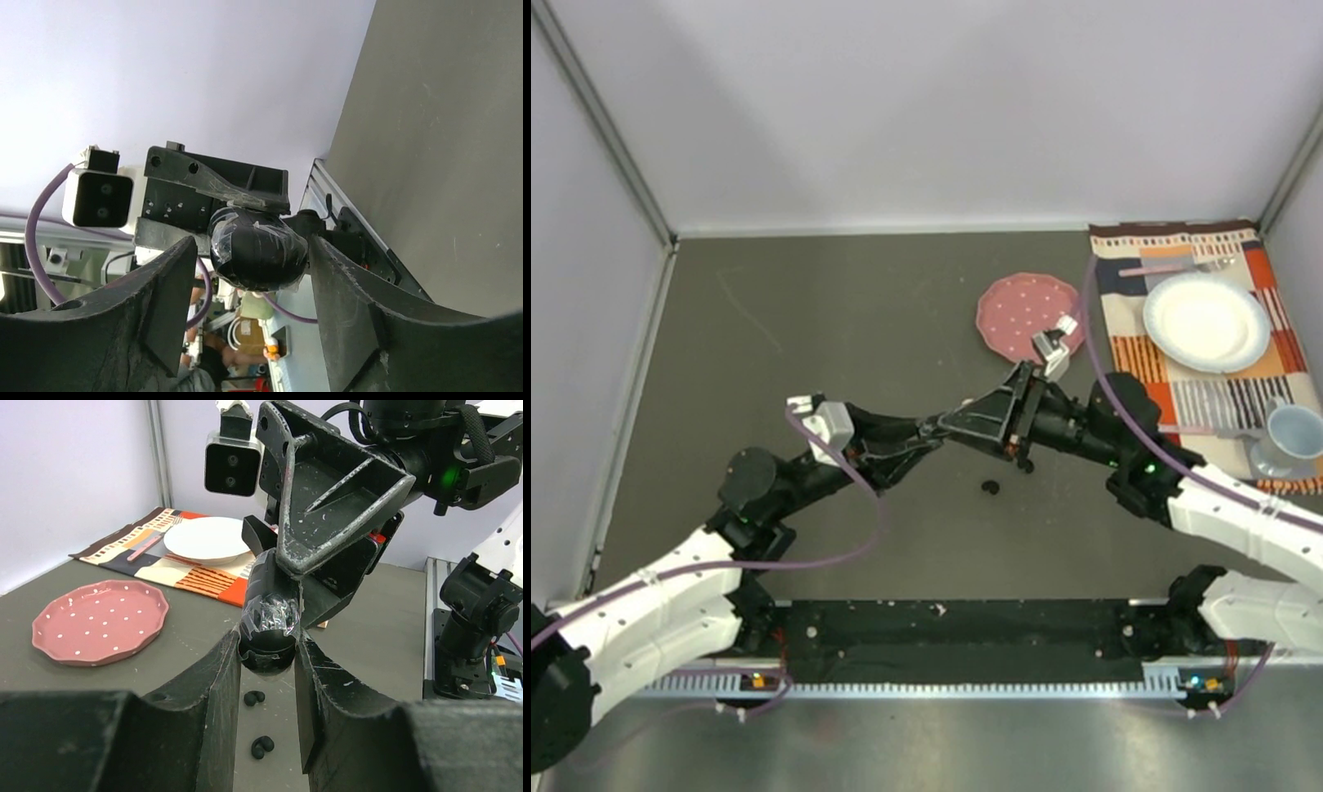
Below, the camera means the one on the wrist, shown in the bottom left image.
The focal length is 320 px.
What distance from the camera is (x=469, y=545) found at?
2.313 feet

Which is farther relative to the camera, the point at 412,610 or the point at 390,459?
the point at 412,610

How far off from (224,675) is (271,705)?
0.337m

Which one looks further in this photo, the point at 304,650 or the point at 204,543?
the point at 204,543

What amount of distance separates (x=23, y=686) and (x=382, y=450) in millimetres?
493

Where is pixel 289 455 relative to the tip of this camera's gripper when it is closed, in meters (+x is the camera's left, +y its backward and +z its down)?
(-0.011, -0.015, -0.092)

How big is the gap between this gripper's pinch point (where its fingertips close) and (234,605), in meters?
0.423

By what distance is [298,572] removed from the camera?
12.5 centimetres

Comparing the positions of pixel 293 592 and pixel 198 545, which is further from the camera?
pixel 198 545

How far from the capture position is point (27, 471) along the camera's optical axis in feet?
1.891

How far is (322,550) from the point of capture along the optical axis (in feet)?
0.432

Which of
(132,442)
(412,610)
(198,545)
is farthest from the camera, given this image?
(132,442)

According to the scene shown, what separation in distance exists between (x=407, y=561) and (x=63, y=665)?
735 mm

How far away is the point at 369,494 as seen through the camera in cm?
16.4

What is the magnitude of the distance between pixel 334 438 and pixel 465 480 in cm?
13.3

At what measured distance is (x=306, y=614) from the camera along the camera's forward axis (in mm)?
185

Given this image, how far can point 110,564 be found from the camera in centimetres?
66.1

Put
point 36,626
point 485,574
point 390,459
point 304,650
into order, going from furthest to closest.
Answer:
point 36,626 > point 485,574 > point 390,459 > point 304,650

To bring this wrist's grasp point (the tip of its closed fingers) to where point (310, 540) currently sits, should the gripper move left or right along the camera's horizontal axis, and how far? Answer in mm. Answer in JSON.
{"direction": "right", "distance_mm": 18}

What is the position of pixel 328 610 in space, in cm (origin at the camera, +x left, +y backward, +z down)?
(-3.7, -19.2, 0.8)

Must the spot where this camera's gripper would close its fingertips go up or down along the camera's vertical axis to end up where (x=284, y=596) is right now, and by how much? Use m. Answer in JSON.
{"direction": "up", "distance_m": 0.019}

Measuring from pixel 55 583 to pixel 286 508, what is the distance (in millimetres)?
610

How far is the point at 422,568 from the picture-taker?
0.769 m

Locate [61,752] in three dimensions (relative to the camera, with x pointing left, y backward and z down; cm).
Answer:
(2.0, -3.0, 1.5)

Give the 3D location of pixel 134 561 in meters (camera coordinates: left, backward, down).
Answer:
(0.276, -0.668, -0.072)

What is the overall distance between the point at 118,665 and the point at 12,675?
0.136 meters

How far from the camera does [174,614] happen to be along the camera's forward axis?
543 millimetres
